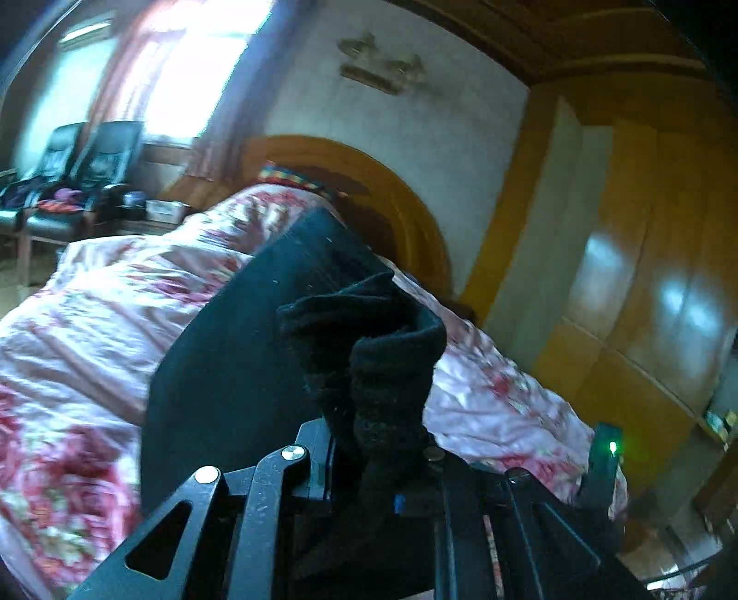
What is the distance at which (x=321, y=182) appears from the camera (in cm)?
167.5

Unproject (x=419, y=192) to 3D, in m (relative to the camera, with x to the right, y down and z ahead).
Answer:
(0.414, -0.957, 1.906)

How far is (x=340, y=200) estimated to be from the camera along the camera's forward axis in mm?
1727

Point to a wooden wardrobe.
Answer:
(654, 258)

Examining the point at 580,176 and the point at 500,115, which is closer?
the point at 580,176

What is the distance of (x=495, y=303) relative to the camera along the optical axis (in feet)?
5.000

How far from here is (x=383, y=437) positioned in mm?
72

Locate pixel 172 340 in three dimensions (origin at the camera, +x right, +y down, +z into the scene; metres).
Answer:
(-0.301, 0.028, 0.376)

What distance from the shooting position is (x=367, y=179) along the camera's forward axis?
1.754 metres

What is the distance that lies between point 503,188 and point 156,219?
2.624 m

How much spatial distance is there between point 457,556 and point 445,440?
0.411 metres

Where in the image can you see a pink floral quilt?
[83, 333]

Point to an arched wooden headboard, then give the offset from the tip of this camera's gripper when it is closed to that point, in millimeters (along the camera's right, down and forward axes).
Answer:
[396,194], offset (233, -933, 1714)

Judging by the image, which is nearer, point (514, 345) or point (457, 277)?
point (514, 345)

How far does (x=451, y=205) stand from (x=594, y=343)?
1448 mm

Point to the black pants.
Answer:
(221, 369)

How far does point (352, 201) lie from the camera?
5.856 feet

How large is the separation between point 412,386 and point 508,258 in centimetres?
217.9

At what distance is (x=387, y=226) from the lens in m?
1.931

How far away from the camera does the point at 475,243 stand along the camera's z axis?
219.2 centimetres

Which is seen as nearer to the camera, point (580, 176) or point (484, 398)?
point (484, 398)
